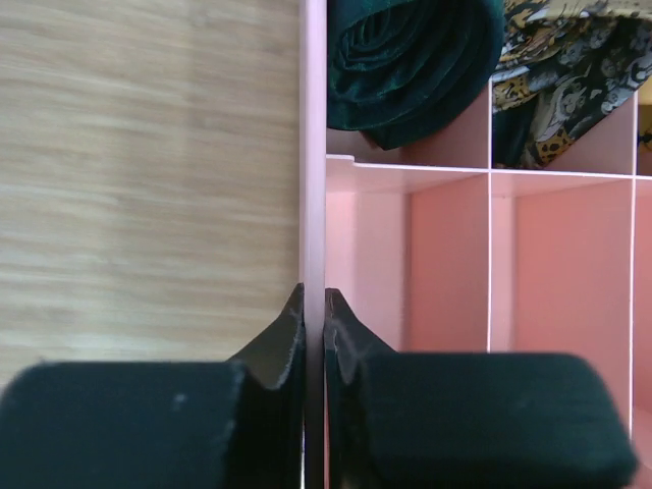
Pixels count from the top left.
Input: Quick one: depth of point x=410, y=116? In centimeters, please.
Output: 16.0
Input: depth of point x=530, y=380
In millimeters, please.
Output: 34
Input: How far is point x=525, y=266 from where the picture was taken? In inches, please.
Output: 8.0
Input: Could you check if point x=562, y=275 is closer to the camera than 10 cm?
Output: No.
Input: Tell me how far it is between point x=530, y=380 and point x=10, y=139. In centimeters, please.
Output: 20.1
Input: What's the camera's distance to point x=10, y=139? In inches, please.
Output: 6.3
